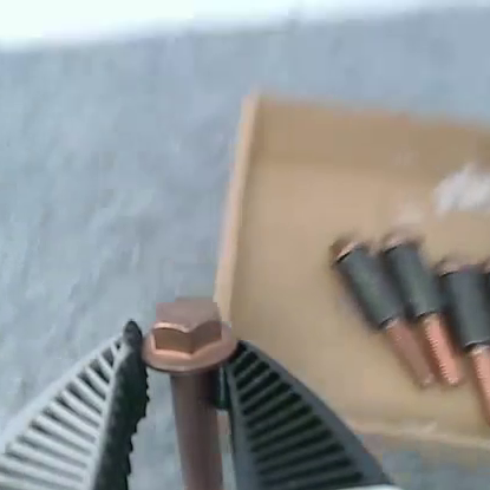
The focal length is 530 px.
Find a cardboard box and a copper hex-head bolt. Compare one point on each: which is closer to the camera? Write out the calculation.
Cardboard box: at (321, 174), depth: about 28.4 cm
Copper hex-head bolt: at (360, 270), depth: about 23.5 cm
Comparison: 23.5 < 28.4
Closer to the camera: copper hex-head bolt
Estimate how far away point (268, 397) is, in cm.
9.9
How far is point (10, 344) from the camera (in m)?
0.226
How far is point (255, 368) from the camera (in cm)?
10.6
